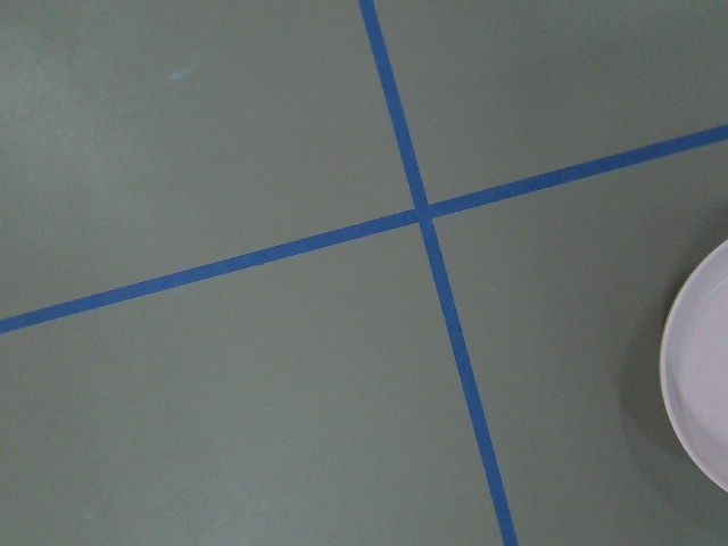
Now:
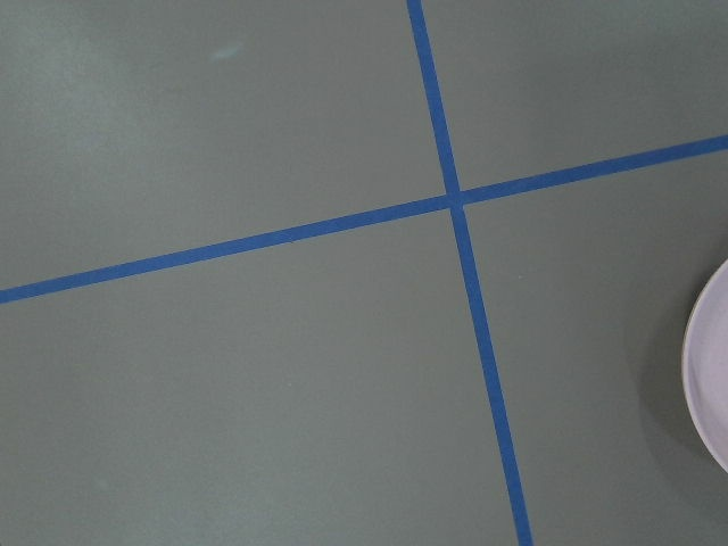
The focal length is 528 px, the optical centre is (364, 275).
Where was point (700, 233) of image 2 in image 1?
[674, 235]
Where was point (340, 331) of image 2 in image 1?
[315, 352]
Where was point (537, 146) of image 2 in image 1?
[505, 153]
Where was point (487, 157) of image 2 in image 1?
[454, 168]
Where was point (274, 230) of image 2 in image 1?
[242, 253]
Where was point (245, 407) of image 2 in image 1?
[224, 433]
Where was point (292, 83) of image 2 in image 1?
[251, 102]
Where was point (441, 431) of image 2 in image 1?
[423, 447]
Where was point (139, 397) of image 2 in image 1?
[118, 428]
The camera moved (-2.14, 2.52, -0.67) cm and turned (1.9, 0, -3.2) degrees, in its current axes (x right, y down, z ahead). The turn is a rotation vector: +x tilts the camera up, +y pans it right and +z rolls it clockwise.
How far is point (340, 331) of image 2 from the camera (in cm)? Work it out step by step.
In image 1: (315, 352)
Lens distortion: small
Without the rotation = (315, 352) rotated by (-1.9, 0, 3.2) degrees = (310, 367)
Disparity in y = 367 - 331 = 36 px
Pixels from centre = 367 - 275 = 92 px
Depth = (focal length * move down - pixels from centre * move ahead) / disparity = (528 * 2.52 - 92 * (-0.67)) / 36 = (1330.56 - (-61.64)) / 36 = 1392.2 / 36 = 38.7 cm
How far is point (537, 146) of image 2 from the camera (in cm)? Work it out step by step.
In image 1: (505, 153)
Lens distortion: small
Without the rotation = (505, 153) rotated by (-1.9, 0, 3.2) degrees = (510, 179)
Disparity in y = 179 - 146 = 33 px
Pixels from centre = 179 - 275 = -96 px
Depth = (focal length * move down - pixels from centre * move ahead) / disparity = (528 * 2.52 - (-96) * (-0.67)) / 33 = (1330.56 - 64.32) / 33 = 1266.24 / 33 = 38.4 cm
